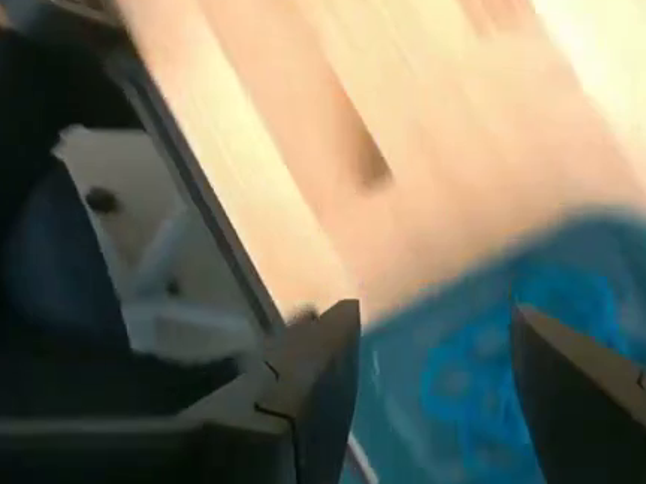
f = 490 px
- remaining fingertip advance to the blurred teal plastic basket at pixel (489, 351): 0.10m
- left/right shift for the blurred teal plastic basket at pixel (489, 351): 0.03m to the right
